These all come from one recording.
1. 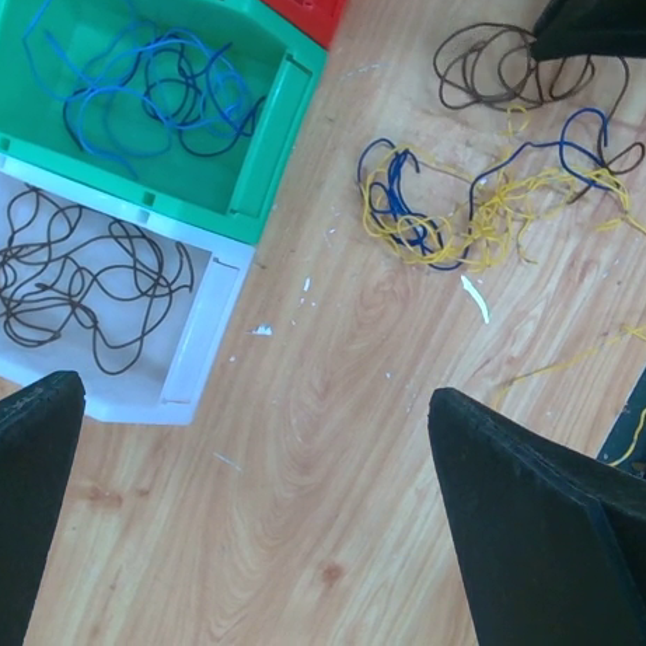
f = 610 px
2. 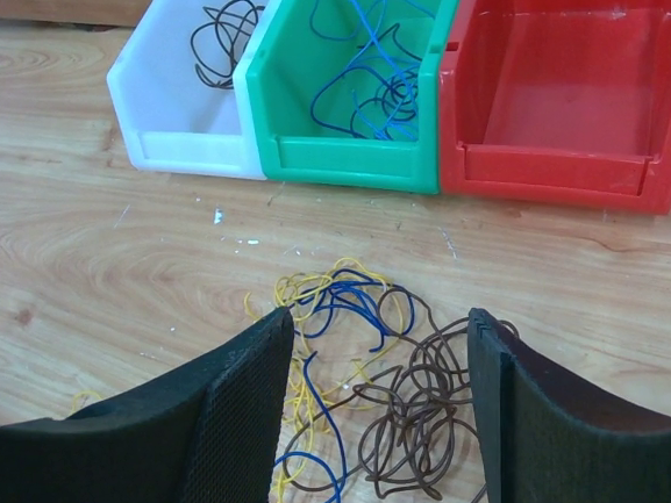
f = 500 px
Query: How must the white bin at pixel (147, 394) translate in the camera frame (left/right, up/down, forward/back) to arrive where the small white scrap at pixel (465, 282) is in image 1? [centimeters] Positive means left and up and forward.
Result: [-19.9, 7.0, 0.7]
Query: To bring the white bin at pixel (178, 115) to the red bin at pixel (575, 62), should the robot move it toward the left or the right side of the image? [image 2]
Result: right
